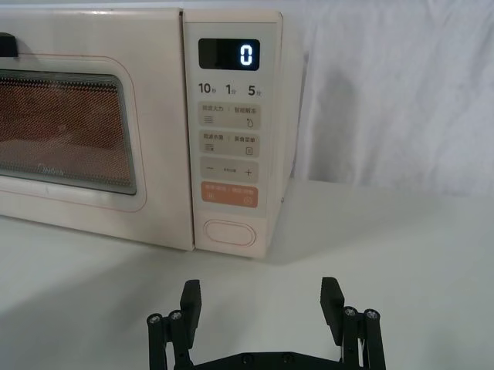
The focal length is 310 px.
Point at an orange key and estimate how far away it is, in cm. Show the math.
Location: (230, 194)
Endpoints: (201, 191), (258, 197)
Size in pixels = √((258 − 201)² + (197 − 191)²) = 57 px
Real size ≈ 5.9 cm
Depth = focal length × real size / size in pixels = 310 × 5.9 / 57 = 32.1 cm
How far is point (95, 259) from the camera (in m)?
0.343
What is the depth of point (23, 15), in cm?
27.0
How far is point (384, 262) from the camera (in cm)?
35.3
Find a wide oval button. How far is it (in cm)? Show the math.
Location: (230, 232)
Endpoints: (204, 229), (255, 236)
Size in pixels = √((255 − 204)² + (236 − 229)²) = 51 px
Real size ≈ 5.6 cm
Depth = focal length × real size / size in pixels = 310 × 5.6 / 51 = 34.0 cm
